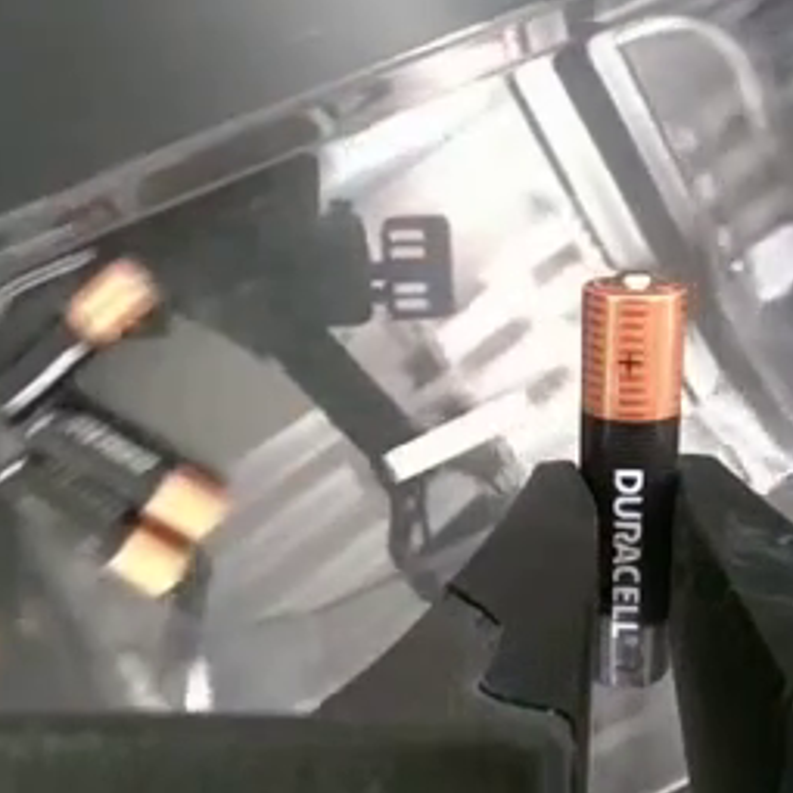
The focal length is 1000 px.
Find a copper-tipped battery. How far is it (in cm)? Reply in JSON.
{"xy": [116, 296], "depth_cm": 25.5}
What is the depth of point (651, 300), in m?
0.099
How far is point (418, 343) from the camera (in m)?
0.279
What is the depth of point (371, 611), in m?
0.293
